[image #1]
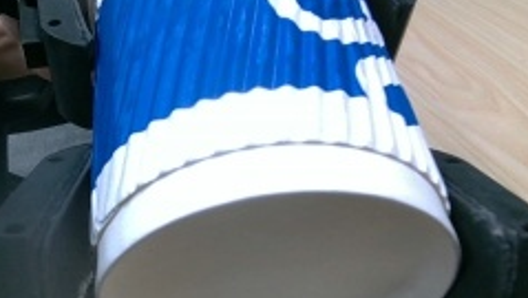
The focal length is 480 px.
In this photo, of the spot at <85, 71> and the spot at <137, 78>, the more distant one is the spot at <85, 71>.
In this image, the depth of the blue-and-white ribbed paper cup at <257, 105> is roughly 2.4 in.
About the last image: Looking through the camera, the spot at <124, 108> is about 2.5 in away.
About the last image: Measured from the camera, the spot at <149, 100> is 2.4 in away.
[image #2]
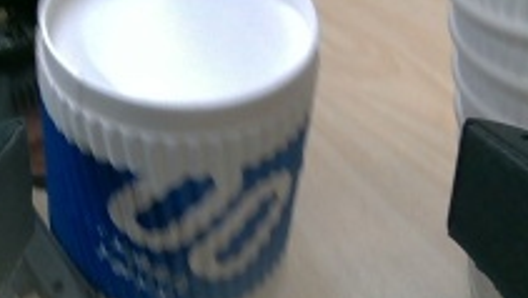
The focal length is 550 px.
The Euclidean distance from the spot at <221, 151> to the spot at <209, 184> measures 0.3 in.
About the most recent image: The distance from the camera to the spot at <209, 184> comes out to 4.0 in.
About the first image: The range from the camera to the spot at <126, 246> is 2.2 in.
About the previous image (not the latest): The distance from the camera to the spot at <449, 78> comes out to 14.0 in.
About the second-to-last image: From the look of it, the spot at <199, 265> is 2.4 in from the camera.
